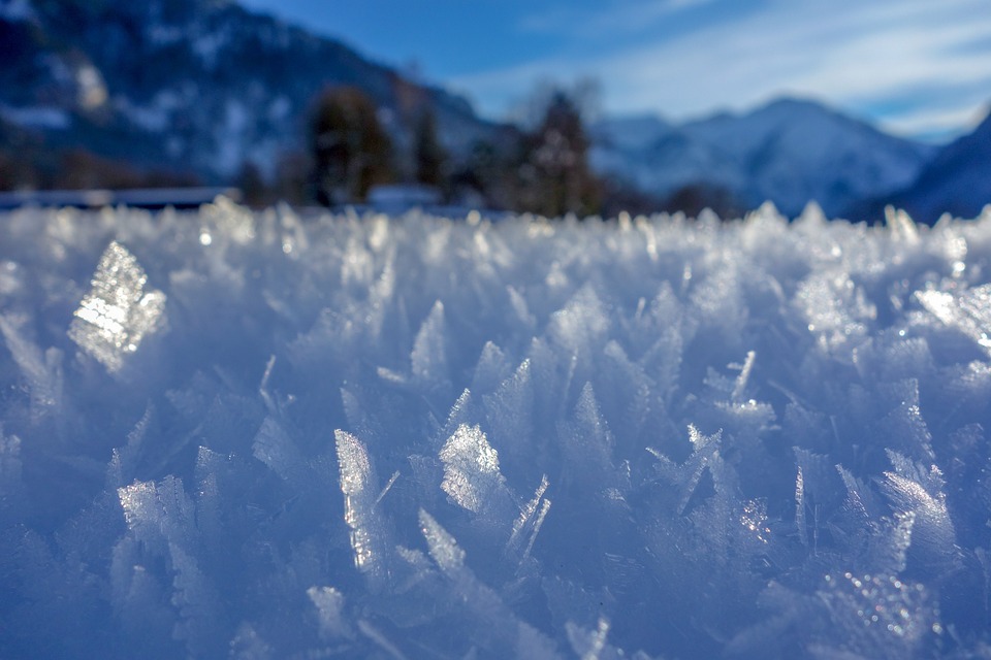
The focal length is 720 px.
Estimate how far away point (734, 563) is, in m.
0.10
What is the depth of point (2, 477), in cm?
10.2
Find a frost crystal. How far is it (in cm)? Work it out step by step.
Position in the image: (359, 502)
Edges: (348, 433), (373, 575)
Size in pixels = sqrt((373 - 348)**2 + (575 - 433)**2) = 144 px
Real size ~ 2.0 cm
Depth = focal length * real size / size in pixels = 720 * 2.0 / 144 = 10.0 cm
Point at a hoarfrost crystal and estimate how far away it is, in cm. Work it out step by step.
Position in the image: (117, 309)
Edges: (103, 365), (130, 253)
Size in pixels = sqrt((130 - 103)**2 + (365 - 253)**2) = 115 px
Real size ~ 1.8 cm
Depth = focal length * real size / size in pixels = 720 * 1.8 / 115 = 11.3 cm
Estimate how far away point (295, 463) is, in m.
0.10
